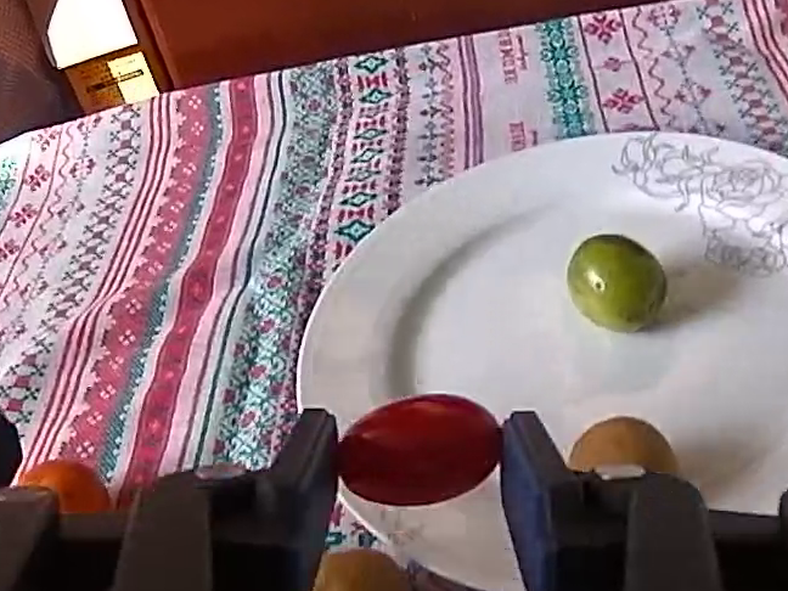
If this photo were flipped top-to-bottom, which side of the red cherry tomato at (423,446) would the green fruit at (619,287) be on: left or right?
right
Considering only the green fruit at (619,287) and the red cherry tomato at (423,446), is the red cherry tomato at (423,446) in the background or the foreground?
the foreground
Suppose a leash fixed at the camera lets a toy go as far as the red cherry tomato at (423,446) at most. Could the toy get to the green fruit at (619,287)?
no
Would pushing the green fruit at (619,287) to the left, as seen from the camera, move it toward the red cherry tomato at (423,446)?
yes
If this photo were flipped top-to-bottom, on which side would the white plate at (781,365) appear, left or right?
right
